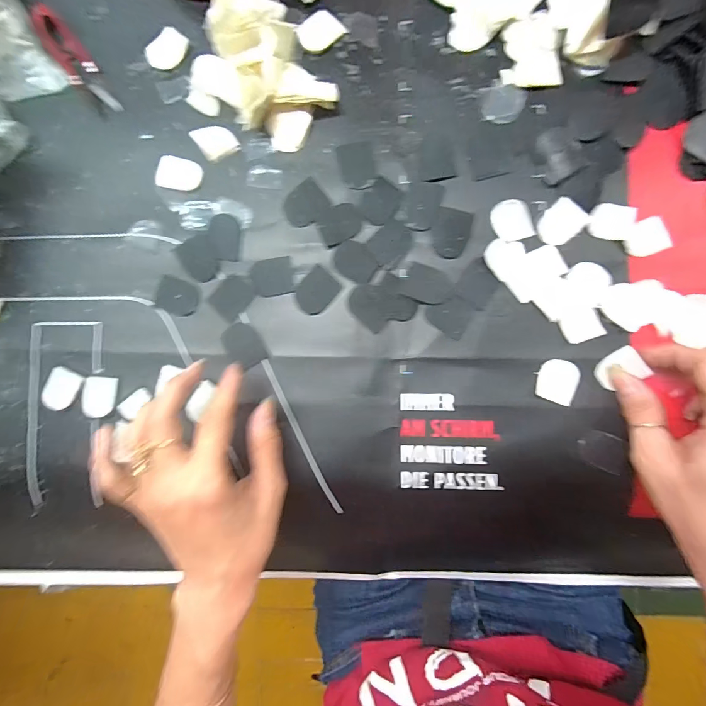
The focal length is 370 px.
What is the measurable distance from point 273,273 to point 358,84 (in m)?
0.16

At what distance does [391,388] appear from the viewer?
0.27 m

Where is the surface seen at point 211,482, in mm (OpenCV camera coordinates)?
(-80, 74, 209)

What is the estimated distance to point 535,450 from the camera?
261mm

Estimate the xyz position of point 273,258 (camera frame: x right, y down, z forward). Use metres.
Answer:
(-0.060, -0.072, 0.280)

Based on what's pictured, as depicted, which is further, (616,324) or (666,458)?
(616,324)

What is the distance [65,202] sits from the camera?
0.976 ft

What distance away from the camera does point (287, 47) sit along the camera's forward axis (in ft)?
0.90

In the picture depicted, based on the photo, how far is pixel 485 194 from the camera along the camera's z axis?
0.27 meters

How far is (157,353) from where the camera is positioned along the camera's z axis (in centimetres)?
28.4

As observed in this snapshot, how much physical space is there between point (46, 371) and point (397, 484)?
28.6 cm

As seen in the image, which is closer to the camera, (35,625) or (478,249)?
(478,249)

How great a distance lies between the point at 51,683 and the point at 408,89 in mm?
1716

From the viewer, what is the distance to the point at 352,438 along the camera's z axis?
0.894ft

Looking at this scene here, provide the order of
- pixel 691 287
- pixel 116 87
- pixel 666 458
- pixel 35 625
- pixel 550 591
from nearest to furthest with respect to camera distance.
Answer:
pixel 666 458 → pixel 691 287 → pixel 116 87 → pixel 550 591 → pixel 35 625

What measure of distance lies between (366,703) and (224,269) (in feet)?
1.17

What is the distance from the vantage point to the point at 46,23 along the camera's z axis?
287 mm

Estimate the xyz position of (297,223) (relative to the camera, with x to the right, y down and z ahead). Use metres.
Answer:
(-0.041, -0.098, 0.277)

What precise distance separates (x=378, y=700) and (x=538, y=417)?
0.25 metres

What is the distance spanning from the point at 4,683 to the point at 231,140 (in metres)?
1.64

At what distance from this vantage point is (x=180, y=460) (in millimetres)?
214

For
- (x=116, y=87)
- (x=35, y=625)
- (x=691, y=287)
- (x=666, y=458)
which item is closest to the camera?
(x=666, y=458)

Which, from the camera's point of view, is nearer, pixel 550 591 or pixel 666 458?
pixel 666 458
